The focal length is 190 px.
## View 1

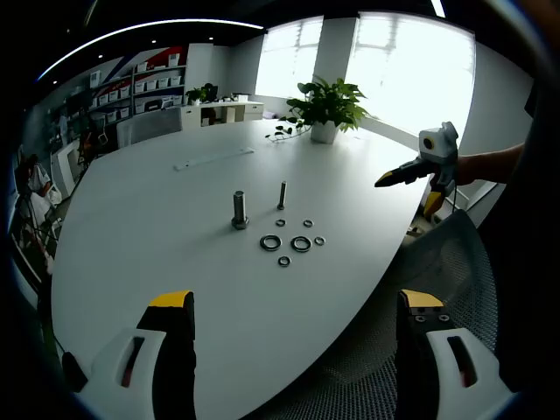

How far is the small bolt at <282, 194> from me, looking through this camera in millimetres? roughly 377 mm
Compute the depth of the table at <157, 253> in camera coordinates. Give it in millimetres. roughly 251 mm
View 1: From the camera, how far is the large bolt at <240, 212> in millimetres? roughly 314 mm
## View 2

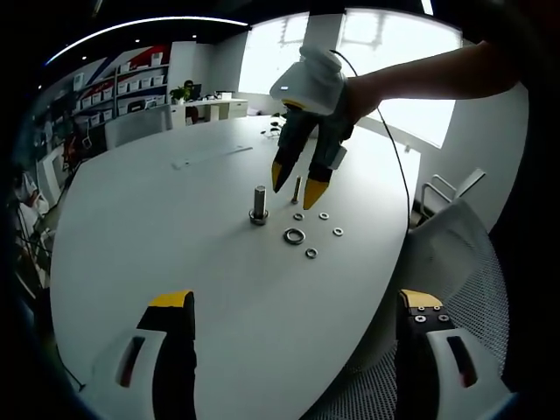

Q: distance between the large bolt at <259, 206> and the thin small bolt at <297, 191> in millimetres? roughly 103 mm
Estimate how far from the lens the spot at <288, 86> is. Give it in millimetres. roughly 153 mm
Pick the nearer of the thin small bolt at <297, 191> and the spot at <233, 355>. the spot at <233, 355>
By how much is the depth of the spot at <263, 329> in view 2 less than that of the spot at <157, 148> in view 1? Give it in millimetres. 488 mm
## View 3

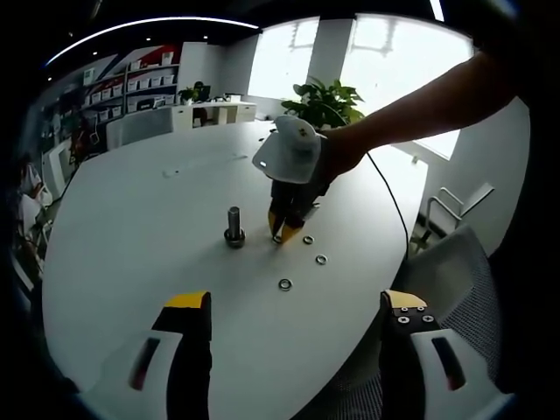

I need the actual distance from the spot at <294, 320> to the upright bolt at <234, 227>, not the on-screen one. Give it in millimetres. roughly 159 mm
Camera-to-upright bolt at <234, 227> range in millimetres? roughly 270 mm
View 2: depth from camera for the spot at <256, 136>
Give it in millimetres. roughly 803 mm
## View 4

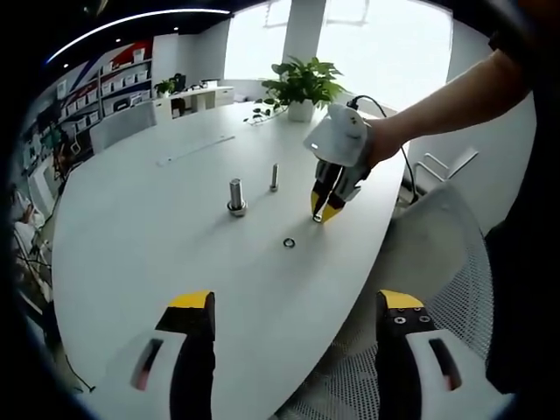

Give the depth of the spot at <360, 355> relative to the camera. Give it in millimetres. roughly 162 mm
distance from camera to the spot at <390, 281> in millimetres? roughly 249 mm
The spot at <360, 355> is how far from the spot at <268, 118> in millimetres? roughly 978 mm
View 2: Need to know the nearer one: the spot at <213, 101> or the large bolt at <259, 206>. the large bolt at <259, 206>
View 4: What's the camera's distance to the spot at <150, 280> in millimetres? roughly 198 mm
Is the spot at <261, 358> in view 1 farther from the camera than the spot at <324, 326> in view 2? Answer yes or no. no
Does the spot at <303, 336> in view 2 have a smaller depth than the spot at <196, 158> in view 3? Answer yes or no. yes
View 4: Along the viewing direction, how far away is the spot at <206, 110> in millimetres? roughly 994 mm
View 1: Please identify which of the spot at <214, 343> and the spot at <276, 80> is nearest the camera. the spot at <214, 343>
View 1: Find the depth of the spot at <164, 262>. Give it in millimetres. roughly 240 mm
